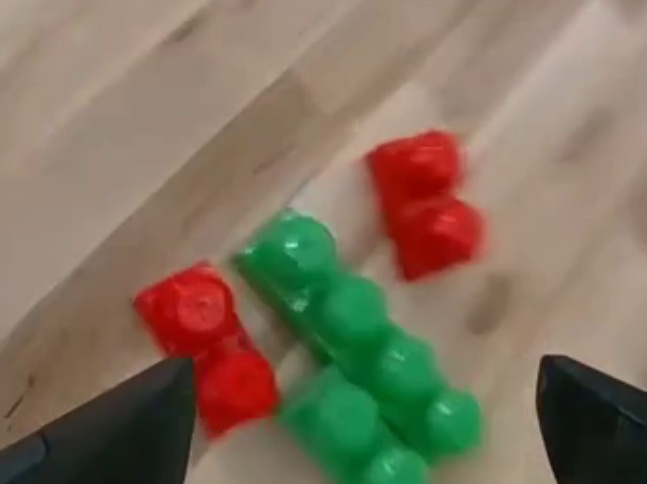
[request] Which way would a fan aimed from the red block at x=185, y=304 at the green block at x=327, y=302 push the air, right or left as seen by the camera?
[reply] right
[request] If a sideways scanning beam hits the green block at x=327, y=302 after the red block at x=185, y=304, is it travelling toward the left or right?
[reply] right
